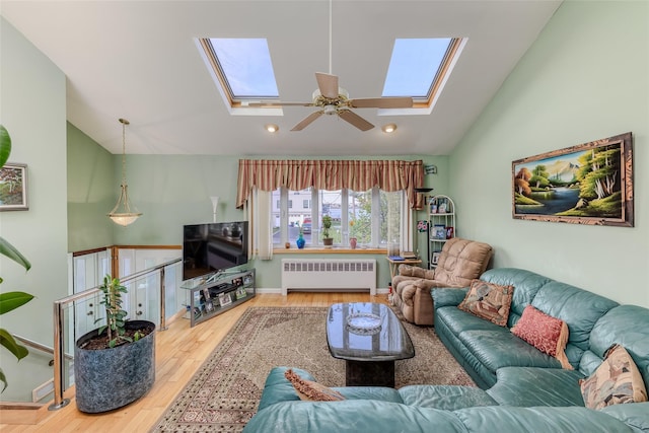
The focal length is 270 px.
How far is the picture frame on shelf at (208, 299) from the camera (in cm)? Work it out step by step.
Edge pixels: (205, 288), (210, 312)
Real size ≈ 34.0 cm
Size in the image = sqrt((210 - 205)^2 + (312 - 288)^2) = 25 px
Distance from the camera = focal length * real size / size in the image = 270 * 34.0 / 25 = 367.2 cm
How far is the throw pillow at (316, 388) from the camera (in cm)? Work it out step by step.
Edge pixels: (285, 371), (343, 400)
Real size ≈ 29.7 cm
Size in the image = sqrt((343 - 285)^2 + (400 - 371)^2) = 65 px
Distance from the camera = focal length * real size / size in the image = 270 * 29.7 / 65 = 123.4 cm
